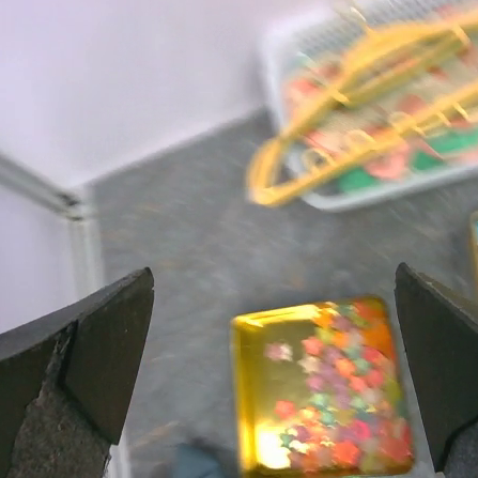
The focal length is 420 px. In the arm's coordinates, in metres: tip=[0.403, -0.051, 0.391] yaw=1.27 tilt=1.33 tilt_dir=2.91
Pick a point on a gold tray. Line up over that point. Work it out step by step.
Gold tray: at (320, 402)
Where the gripper would land: (358, 372)
Offset right in the picture ≈ -0.045 m
Offset up in the picture ≈ -0.030 m
Picture right, in the arm's axes = (cos(yaw), sin(yaw)) = (cos(1.27), sin(1.27)) = (0.296, 0.955)
Picture up, in the arm's axes = (-sin(yaw), cos(yaw)) = (-0.955, 0.296)
Move = offset right × picture right + offset up × picture up = -0.045 × (0.296, 0.955) + (-0.030) × (-0.955, 0.296) = (0.015, -0.052) m
New position = tip + move = (0.403, -0.051) + (0.015, -0.052) = (0.418, -0.103) m
Length of the move = √(0.015² + (-0.052)²) = 0.054 m
Lined up to begin with (within 0.02 m)? 0.054 ≥ 0.02, so no
